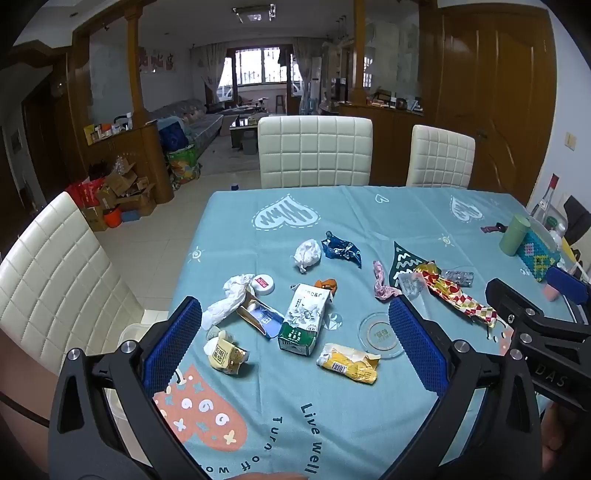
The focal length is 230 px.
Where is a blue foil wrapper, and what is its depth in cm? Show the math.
Location: (335, 247)
Endpoints: (322, 241), (360, 261)
Apparent size = sqrt((360 - 322)**2 + (261 - 241)**2) = 43 px
Real size ~ 8.8 cm
Depth = focal length * real size / apparent size = 230 * 8.8 / 43 = 47.1 cm
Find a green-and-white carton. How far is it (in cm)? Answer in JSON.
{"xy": [302, 324], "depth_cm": 30.3}
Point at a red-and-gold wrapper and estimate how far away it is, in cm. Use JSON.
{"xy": [446, 289], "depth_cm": 36.0}
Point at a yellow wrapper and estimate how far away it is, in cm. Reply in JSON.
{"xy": [354, 364], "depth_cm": 26.6}
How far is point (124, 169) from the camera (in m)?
1.65
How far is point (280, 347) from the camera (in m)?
0.30
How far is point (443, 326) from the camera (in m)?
0.32
